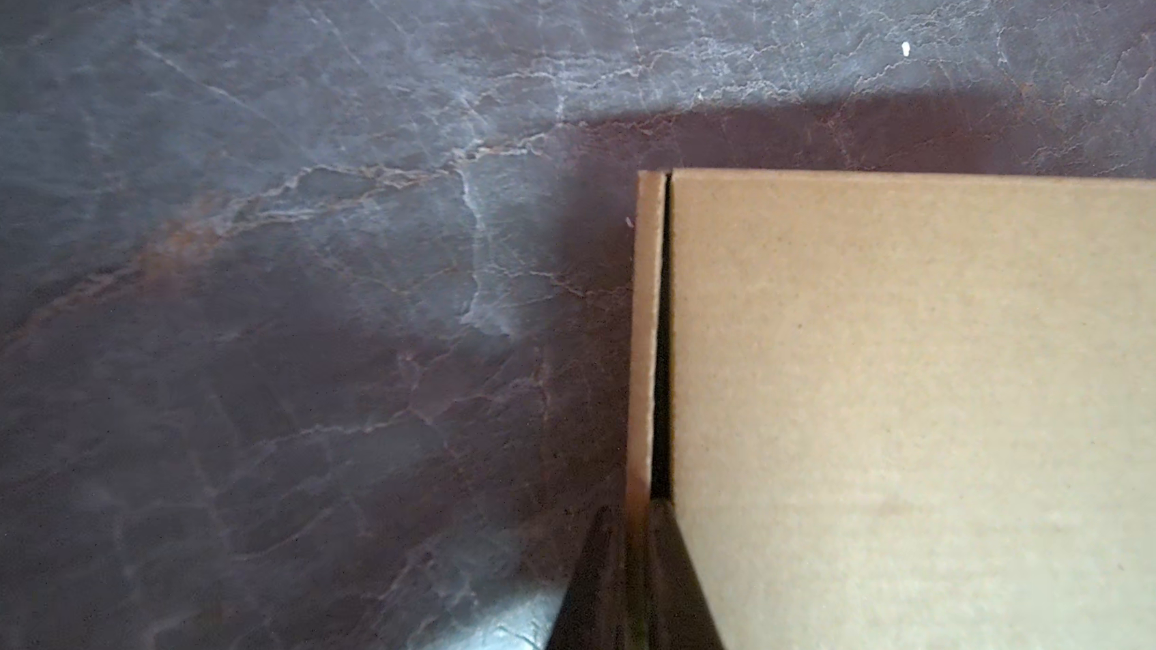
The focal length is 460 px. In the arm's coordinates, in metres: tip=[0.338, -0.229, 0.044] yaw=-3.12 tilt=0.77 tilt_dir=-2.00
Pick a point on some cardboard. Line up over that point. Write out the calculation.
Cardboard: pixel (981, 452)
Where the gripper would land: (577, 491)
Error right in the image ≈ 0.087 m
Error up in the image ≈ 0.011 m
Image right, in the arm's axes = (cos(yaw), sin(yaw)) = (cos(-3.12), sin(-3.12)) = (-1.000, -0.022)
Image up, in the arm's axes = (-sin(yaw), cos(yaw)) = (0.022, -1.000)
Move = error right × image right + error up × image up = 0.087 × (-1.000, -0.022) + 0.011 × (0.022, -1.000) = (-0.087, -0.013) m
New position = tip + move = (0.338, -0.229) + (-0.087, -0.013) = (0.251, -0.242) m
Length of the move = √((-0.087)² + (-0.013)²) = 0.088 m
Lined up before moving (within 0.02 m)? 0.088 ≥ 0.02, so no
